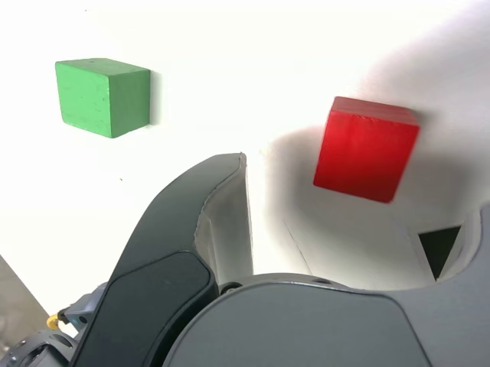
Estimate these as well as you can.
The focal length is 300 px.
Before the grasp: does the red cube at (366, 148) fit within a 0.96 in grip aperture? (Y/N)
N
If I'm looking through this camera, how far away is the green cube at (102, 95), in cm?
18 cm
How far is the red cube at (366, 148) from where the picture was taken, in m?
0.14 m
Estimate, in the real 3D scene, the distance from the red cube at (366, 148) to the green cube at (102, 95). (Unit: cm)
15 cm
